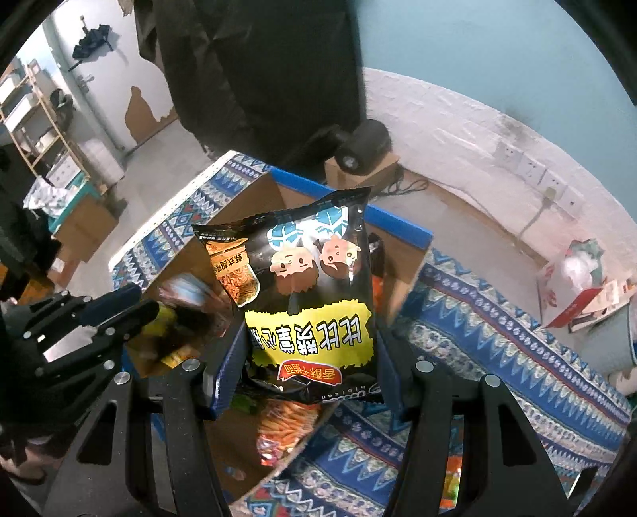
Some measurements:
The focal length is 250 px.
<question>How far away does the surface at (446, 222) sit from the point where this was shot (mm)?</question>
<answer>Roughly 757mm.</answer>
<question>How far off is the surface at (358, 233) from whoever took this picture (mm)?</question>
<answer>Roughly 105mm.</answer>
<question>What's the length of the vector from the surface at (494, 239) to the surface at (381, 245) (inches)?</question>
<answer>Roughly 28.8in.</answer>
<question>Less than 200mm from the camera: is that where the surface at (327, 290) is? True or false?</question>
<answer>True.</answer>
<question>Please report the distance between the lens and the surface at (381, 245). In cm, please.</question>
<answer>Roughly 23.5cm.</answer>
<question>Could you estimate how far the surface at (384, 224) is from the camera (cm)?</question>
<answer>Roughly 24.0cm.</answer>
